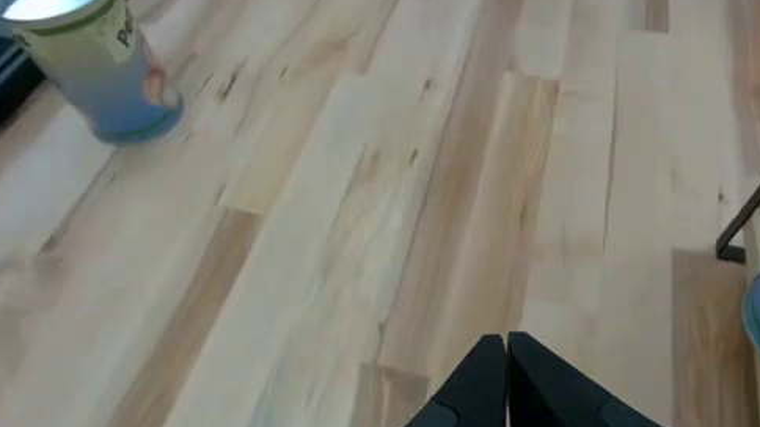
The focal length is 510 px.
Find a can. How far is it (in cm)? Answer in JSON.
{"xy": [66, 16], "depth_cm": 28.8}
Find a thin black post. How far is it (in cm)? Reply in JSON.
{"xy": [729, 253], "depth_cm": 31.9}
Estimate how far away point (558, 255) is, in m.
0.32
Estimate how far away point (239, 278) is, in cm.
31.0
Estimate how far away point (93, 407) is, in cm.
26.9
